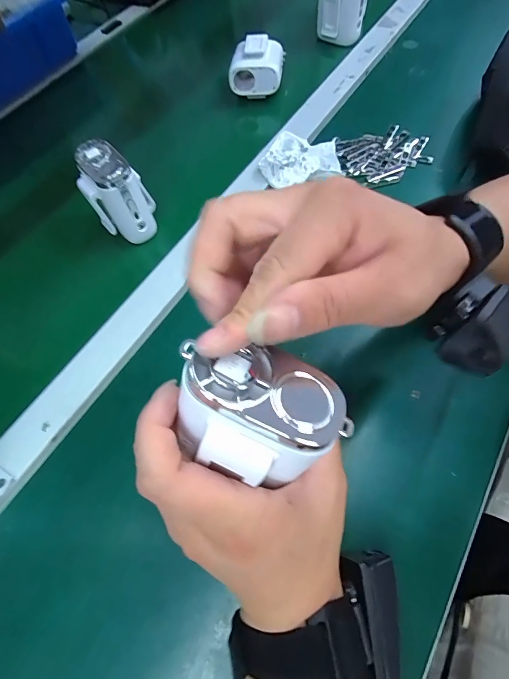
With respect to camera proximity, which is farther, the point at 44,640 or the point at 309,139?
the point at 309,139

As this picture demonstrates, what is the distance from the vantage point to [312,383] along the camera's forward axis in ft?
0.493

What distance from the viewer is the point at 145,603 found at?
238 mm

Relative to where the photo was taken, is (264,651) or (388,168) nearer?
(264,651)

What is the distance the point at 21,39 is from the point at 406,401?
0.706 meters

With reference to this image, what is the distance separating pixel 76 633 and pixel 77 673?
21 mm

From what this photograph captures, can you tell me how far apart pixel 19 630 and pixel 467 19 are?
973 mm

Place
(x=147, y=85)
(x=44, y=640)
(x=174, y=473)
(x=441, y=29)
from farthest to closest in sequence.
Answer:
(x=147, y=85) → (x=441, y=29) → (x=44, y=640) → (x=174, y=473)

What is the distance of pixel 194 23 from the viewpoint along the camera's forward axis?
0.745 metres

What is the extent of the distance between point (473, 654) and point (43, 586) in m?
0.279

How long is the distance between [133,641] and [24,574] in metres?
0.091

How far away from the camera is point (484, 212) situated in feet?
0.613

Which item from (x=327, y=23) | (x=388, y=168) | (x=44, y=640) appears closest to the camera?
(x=44, y=640)

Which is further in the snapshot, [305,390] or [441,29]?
[441,29]

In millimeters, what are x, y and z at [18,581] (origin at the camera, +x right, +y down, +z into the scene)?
(-165, 169, 247)

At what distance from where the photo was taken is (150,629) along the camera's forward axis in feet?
0.755

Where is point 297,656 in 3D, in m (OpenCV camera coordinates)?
(0.019, 0.141, 0.157)

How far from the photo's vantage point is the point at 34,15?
0.514m

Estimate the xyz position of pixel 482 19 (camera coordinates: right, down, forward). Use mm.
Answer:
(396, -555, 614)

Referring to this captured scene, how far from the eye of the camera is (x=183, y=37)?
0.773 metres

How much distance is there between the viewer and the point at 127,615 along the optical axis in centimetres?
23.5

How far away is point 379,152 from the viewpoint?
41.8 centimetres

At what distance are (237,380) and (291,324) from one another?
0.031m
